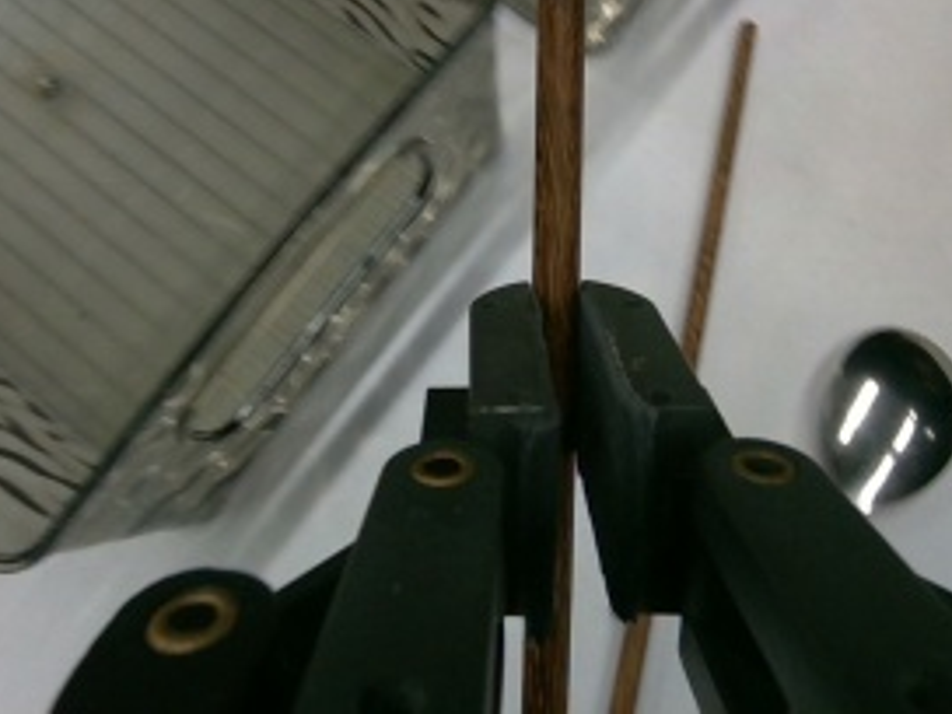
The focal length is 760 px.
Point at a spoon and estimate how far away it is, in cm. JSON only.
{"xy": [894, 404], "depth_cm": 21.0}
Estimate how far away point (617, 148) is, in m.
0.232
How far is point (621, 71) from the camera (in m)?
0.238
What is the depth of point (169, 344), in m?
0.224
